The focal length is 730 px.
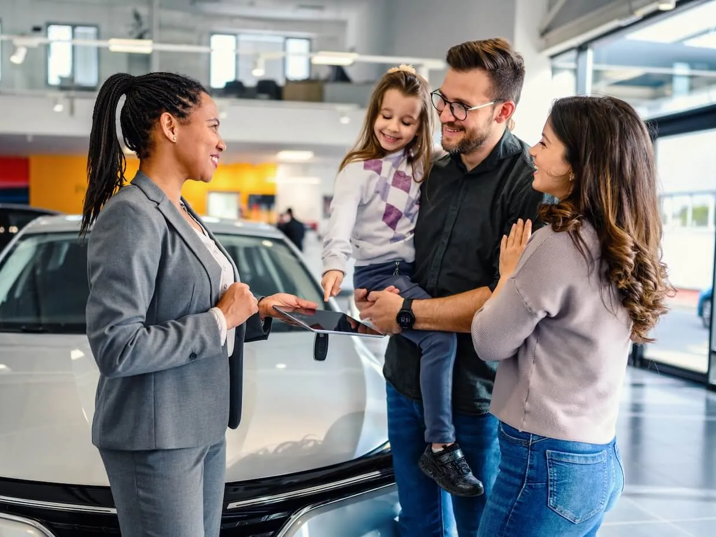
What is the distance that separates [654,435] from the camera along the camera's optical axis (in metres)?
4.82

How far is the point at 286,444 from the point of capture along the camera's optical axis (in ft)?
6.09

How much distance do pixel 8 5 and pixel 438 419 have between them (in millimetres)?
14134

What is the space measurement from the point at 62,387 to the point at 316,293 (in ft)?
3.87

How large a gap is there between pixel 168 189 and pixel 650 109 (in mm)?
7332

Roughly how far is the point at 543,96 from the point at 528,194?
733 cm

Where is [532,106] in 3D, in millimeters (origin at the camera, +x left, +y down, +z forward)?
(-2014, -1877, 8420)

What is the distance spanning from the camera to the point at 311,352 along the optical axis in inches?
96.4

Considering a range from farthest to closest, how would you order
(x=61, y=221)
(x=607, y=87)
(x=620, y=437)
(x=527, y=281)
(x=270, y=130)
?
(x=270, y=130) > (x=607, y=87) > (x=620, y=437) > (x=61, y=221) > (x=527, y=281)

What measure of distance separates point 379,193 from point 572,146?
69 centimetres

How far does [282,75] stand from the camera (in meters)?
14.4

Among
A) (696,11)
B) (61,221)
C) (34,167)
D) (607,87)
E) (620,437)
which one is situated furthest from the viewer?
(34,167)

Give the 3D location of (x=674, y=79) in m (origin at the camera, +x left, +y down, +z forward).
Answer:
(-3.12, -1.86, 7.17)

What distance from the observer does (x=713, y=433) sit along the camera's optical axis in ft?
16.3

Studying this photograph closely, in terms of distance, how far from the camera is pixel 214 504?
1450 millimetres

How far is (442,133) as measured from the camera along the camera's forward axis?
169 centimetres

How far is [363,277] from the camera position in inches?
75.7

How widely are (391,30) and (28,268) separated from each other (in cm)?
1359

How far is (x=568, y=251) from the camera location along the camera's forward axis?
4.21 ft

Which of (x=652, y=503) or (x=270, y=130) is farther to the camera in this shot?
(x=270, y=130)

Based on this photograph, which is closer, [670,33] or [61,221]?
[61,221]

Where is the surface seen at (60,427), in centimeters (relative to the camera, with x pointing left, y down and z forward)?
(75, 40, 184)

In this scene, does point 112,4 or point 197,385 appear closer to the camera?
point 197,385
